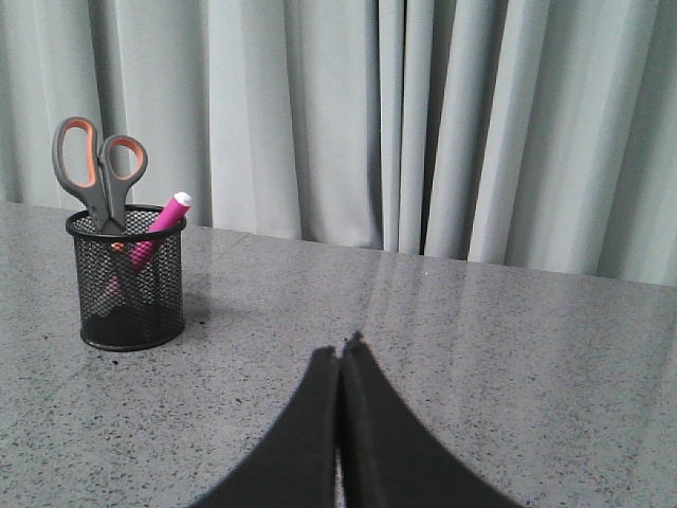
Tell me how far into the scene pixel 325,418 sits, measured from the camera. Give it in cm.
Roughly 8 cm from the viewpoint.
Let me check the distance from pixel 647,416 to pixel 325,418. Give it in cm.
38 cm or so.
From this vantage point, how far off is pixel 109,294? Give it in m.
0.40 m, roughly.
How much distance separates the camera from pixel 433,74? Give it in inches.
The camera is 26 in from pixel 433,74.
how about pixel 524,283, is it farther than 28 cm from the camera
Yep
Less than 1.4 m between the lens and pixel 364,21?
Yep
